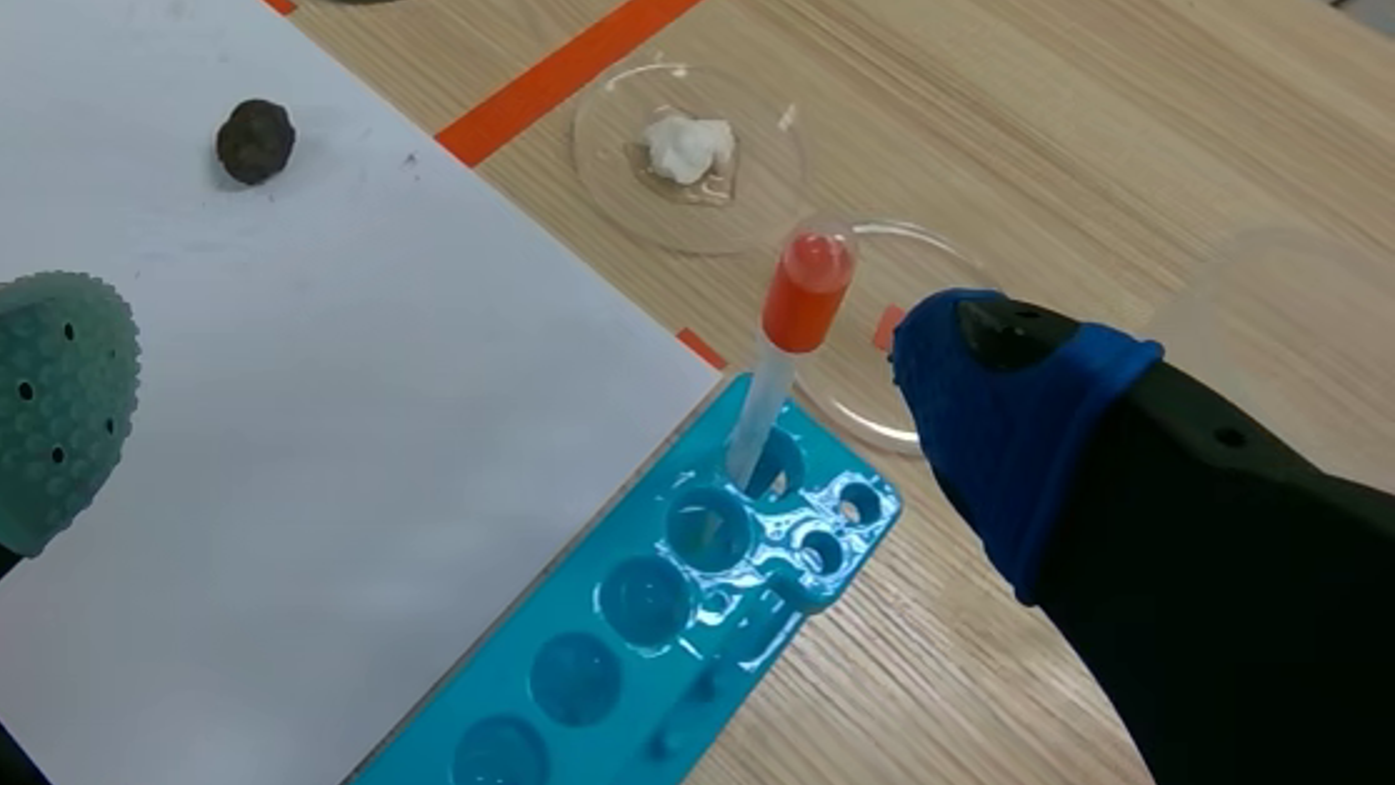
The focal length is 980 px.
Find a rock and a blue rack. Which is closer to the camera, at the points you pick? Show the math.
Rock: at (256, 141), depth ≈ 32.7 cm
Blue rack: at (546, 728), depth ≈ 24.9 cm
Comparison: 24.9 < 32.7
Closer: blue rack
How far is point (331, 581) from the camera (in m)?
0.274
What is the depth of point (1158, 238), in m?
0.390
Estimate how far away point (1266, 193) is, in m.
0.413
